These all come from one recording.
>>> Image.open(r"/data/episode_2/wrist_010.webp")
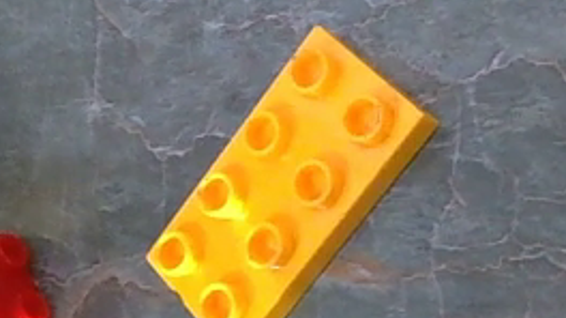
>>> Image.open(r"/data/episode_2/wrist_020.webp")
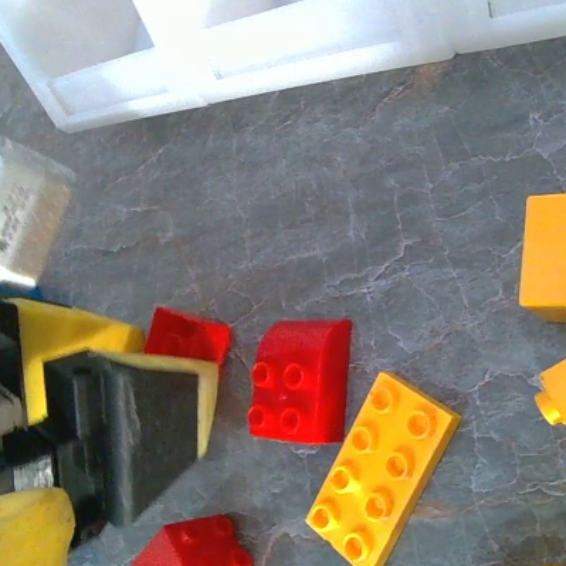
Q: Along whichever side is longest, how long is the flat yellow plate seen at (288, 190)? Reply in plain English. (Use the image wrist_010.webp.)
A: My estimate is 2.5 inches.
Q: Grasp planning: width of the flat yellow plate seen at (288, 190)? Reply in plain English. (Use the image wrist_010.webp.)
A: Something like 1.3 inches.
